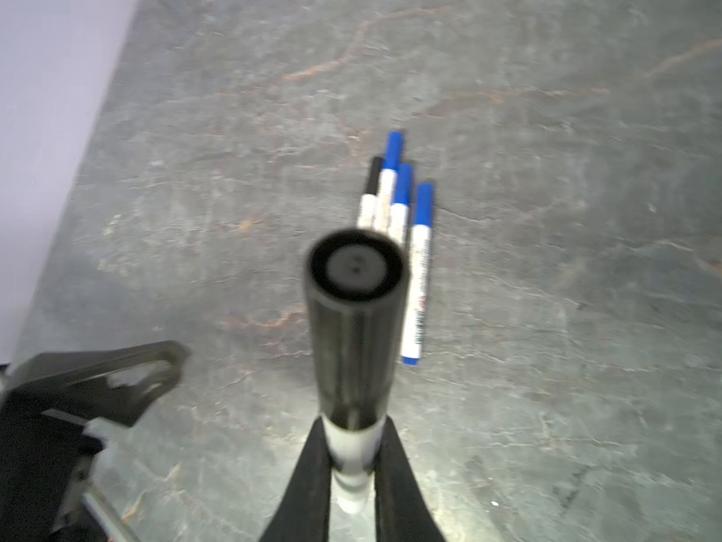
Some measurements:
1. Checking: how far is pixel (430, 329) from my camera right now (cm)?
24.5 cm
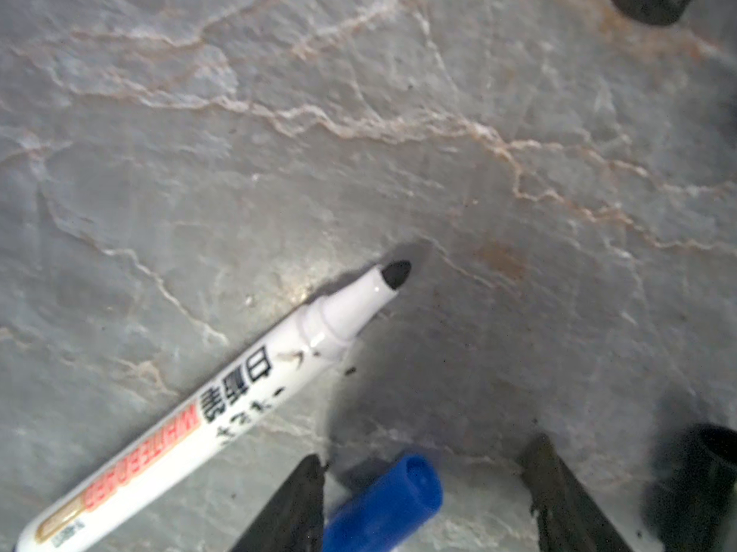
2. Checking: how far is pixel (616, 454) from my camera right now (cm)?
8.8 cm
